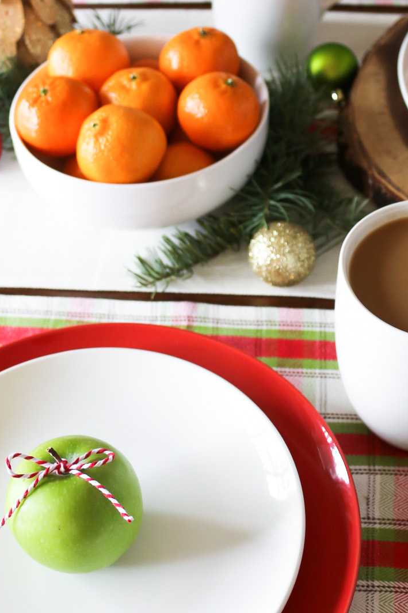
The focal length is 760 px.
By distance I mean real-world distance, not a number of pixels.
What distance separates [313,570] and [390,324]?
0.59ft

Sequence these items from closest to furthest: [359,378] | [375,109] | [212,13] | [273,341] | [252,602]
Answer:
[252,602] < [359,378] < [273,341] < [375,109] < [212,13]

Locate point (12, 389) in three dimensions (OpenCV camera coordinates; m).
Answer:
(-0.15, 0.06, 0.59)

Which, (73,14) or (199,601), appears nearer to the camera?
(199,601)

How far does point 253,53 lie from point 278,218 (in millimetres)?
273

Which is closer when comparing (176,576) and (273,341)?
(176,576)

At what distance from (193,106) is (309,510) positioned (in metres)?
0.41

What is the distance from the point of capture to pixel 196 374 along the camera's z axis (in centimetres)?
59

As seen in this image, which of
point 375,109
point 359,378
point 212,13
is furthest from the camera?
point 212,13

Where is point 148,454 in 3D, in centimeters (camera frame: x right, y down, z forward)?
(-4, 11, 57)

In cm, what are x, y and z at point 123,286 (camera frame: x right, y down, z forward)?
(-8, -2, 77)

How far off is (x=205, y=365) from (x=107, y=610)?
0.21 meters

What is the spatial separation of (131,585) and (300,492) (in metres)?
0.13

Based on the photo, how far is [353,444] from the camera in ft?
2.05

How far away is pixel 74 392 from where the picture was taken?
0.59 m

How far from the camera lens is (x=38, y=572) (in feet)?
1.64

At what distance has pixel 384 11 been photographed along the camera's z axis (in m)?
1.09

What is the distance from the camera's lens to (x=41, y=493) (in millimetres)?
483

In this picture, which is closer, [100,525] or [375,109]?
[100,525]

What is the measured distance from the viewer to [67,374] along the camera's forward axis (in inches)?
23.6

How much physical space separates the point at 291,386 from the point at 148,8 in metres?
0.74

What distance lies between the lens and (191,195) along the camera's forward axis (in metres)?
0.74

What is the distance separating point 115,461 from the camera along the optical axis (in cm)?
50
